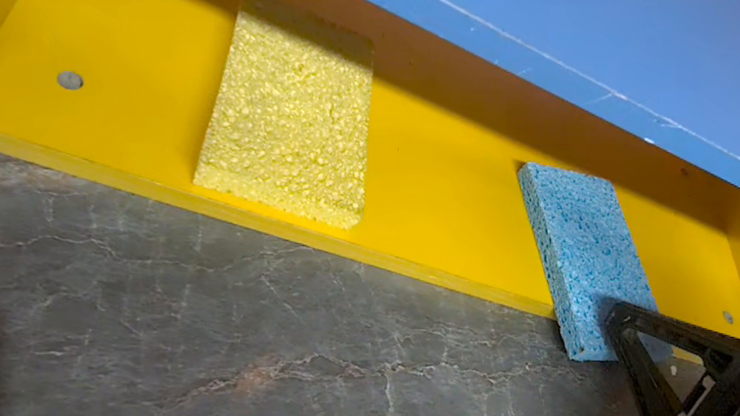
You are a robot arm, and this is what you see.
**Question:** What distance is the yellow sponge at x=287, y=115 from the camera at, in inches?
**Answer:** 11.3

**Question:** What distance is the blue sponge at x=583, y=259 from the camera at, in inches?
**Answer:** 13.9

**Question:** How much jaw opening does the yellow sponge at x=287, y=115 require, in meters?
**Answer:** 0.074

